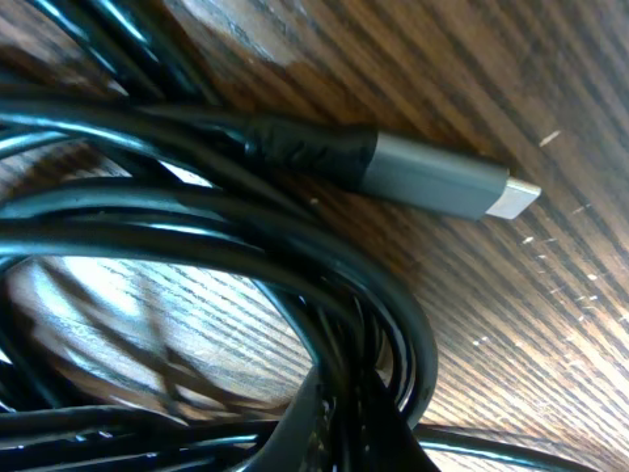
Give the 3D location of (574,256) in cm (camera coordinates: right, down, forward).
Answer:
(4.8, 0.4, 7.4)

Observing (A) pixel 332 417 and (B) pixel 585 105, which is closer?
(B) pixel 585 105

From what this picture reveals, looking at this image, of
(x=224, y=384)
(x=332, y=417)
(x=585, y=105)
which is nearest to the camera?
(x=585, y=105)

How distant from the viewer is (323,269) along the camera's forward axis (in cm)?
7.3

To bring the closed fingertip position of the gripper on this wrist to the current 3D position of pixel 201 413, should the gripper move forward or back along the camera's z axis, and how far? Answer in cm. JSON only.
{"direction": "forward", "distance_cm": 2.2}

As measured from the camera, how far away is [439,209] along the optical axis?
0.066 m

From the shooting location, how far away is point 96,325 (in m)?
0.096

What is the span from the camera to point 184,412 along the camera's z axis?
0.117 m

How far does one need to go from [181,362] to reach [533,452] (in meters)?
0.099

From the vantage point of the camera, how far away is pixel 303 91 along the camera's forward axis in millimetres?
61

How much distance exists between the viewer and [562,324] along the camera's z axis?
8.6 cm

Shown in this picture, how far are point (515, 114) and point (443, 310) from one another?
42mm

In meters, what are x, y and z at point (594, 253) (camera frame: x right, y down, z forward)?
(0.051, 0.003, 0.074)

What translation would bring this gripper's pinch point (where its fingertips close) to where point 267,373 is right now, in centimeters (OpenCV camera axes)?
(-1.8, -0.1, 0.9)

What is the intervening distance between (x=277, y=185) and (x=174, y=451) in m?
0.084

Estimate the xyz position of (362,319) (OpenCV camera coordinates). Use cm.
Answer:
(0.9, 1.6, 8.2)

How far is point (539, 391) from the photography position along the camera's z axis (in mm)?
101

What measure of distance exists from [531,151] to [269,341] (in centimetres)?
6.6

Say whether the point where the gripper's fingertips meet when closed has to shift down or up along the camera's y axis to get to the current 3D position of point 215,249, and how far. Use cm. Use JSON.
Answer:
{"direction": "up", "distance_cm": 3.2}

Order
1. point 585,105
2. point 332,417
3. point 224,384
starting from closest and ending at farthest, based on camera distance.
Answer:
1. point 585,105
2. point 332,417
3. point 224,384

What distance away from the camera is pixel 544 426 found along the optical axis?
0.364ft

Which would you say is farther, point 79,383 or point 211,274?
point 79,383

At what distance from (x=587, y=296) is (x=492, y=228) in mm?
28

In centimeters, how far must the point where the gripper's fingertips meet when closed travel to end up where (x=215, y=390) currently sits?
3.5

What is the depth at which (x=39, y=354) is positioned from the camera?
0.104 meters

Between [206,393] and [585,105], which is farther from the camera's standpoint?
[206,393]

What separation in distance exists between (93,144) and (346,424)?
0.065 meters
